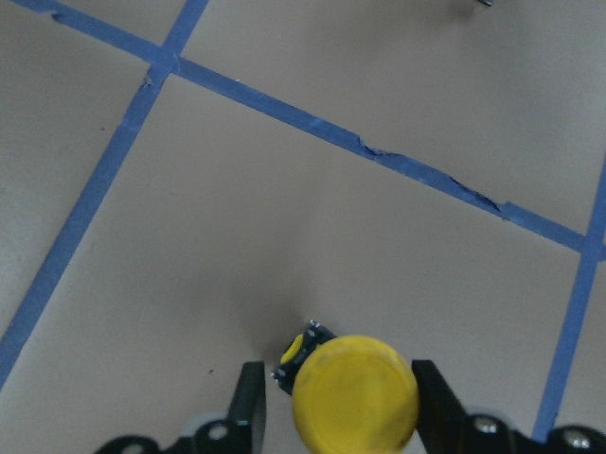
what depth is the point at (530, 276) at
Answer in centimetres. 22.2 centimetres.
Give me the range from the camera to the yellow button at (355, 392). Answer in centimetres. 13.8 centimetres or so.
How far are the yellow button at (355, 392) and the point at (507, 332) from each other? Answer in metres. approx 0.113 metres
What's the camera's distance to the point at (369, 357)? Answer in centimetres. It's 13.9 centimetres away.
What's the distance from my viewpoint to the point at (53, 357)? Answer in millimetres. The point at (53, 357) sits about 191 millimetres away.
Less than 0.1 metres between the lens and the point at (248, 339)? No.
